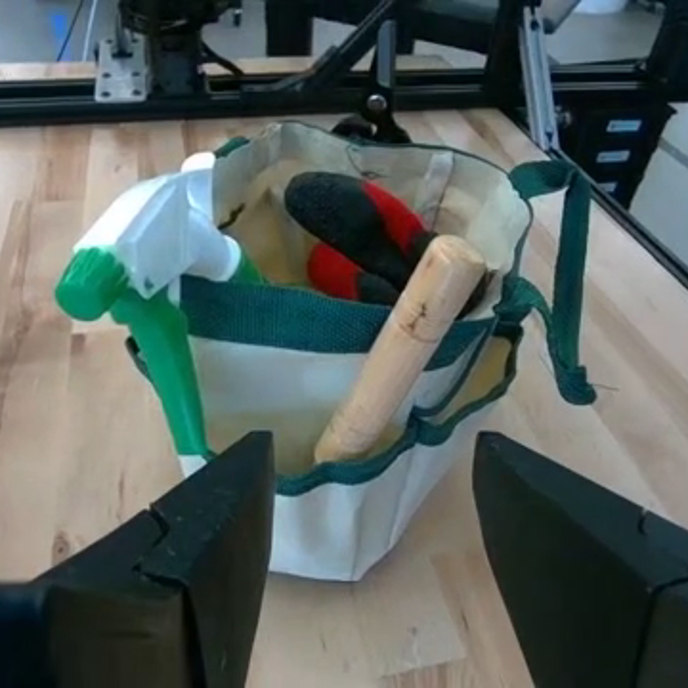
1. What does the wooden handle at (402, 344) measure across? Use millimeters. No need to be exact. Format: JSON
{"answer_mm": 17}
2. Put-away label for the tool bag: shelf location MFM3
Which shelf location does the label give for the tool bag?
Shelf location MFM3
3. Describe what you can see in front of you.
A fabric bag holding a spray bottle, a wooden handle and some black and red items stands on a wooden table between two dark gripper fingers.
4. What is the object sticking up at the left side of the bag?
It is a spray bottle with a trigger nozzle.
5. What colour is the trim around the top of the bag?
Dark green
